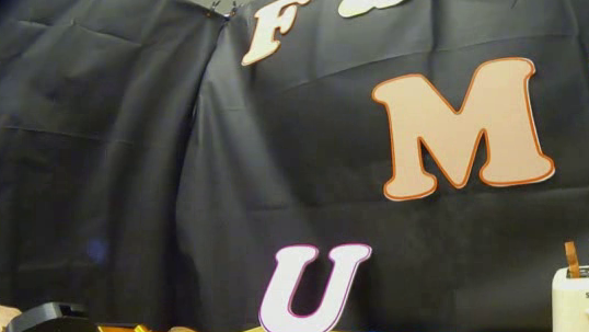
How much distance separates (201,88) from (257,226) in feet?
2.56

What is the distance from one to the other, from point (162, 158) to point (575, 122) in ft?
4.28

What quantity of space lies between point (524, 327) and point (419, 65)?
74.7cm

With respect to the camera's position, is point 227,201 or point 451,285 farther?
point 227,201

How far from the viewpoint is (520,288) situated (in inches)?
21.57

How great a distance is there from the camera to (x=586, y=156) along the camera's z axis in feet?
1.66

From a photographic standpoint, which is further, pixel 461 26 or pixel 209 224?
pixel 209 224

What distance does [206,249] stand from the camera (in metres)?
1.20

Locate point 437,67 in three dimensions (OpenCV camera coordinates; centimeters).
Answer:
(31.9, -28.5, 78.5)

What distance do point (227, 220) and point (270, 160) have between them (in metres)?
0.27

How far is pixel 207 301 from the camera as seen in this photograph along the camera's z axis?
1.17 m

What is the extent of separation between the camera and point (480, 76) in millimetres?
699

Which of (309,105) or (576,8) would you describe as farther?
(309,105)

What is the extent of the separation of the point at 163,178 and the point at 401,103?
3.025 ft

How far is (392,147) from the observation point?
0.81 metres

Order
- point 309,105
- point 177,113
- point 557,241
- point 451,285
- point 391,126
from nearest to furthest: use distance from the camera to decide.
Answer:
point 557,241 → point 451,285 → point 391,126 → point 309,105 → point 177,113

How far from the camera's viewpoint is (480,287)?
61.2cm

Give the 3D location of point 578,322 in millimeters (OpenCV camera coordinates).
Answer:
(333, 215, 280)

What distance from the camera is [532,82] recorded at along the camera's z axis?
616 millimetres

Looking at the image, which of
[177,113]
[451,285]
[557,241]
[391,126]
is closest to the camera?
[557,241]

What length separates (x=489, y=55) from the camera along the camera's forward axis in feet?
2.31

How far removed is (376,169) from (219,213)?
60.0 centimetres

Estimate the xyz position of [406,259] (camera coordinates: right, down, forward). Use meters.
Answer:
(0.247, 0.237, 0.731)
